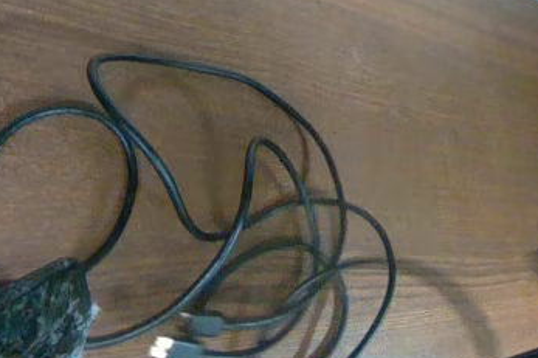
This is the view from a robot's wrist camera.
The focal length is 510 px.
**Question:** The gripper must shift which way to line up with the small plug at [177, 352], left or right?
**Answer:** With respect to the fingers, the small plug at [177, 352] is located on the left.

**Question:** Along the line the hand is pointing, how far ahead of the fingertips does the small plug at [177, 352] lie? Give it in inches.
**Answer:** Along the tool axis, the small plug at [177, 352] sits beyond the tool tip by 5.5 inches.

